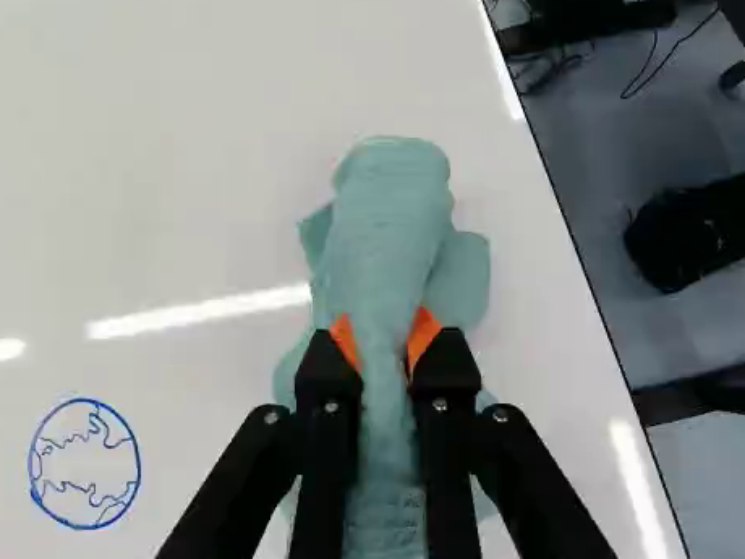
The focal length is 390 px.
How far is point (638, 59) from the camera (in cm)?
124.7
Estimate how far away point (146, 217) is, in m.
0.309
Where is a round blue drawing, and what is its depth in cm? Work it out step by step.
Position in the image: (85, 460)
Endpoints: (84, 399), (84, 529)
Size in pixels = 529 - 399 = 130 px
True size ≈ 8.5 cm
Depth = focal length * true size / size in pixels = 390 * 8.5 / 130 = 25.5 cm
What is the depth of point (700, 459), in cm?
94.7
